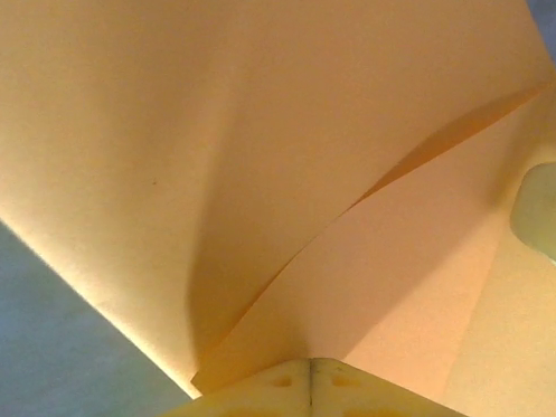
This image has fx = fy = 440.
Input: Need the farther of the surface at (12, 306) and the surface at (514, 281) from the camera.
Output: The surface at (514, 281).
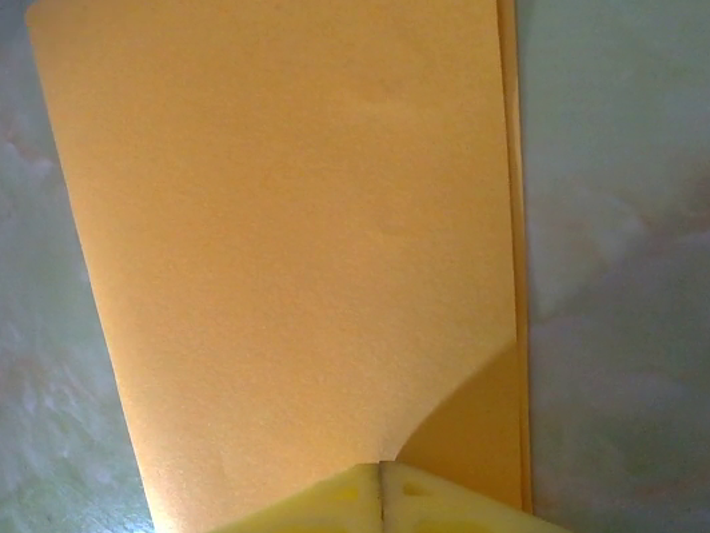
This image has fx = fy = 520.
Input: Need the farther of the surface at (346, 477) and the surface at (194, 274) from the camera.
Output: The surface at (194, 274).
